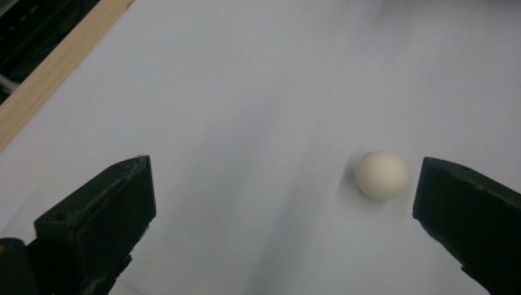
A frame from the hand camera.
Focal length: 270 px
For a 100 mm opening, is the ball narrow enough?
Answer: yes
